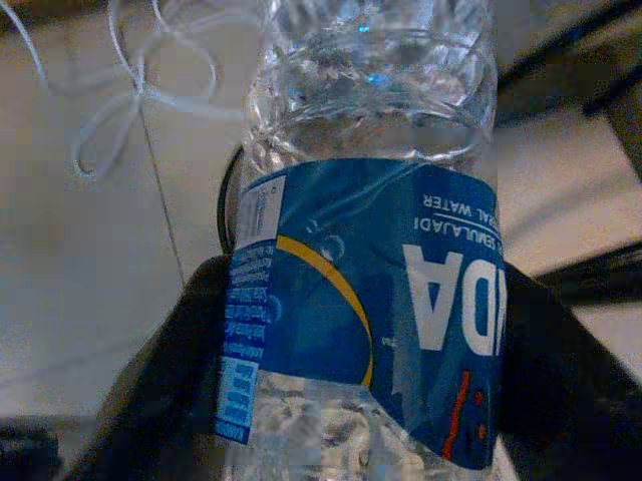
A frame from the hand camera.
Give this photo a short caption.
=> Upside-down water bottle up close
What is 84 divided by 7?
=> 12
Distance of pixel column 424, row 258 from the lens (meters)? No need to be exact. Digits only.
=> 0.06
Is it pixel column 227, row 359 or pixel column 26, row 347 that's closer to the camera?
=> pixel column 227, row 359
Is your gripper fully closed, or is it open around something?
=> Open around a bottle
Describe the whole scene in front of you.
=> A clear plastic bottle with a blue label fills the middle of the view, and the label's lettering appears upside down. Dark, blurry shapes that look like gripper fingers are on either side of it. Behind it is a pale tiled surface with a loose white cord at the upper left and some dark bars on the right.
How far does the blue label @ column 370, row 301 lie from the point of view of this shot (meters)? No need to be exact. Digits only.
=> 0.06
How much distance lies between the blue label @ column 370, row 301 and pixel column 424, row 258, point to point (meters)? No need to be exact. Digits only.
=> 0.01
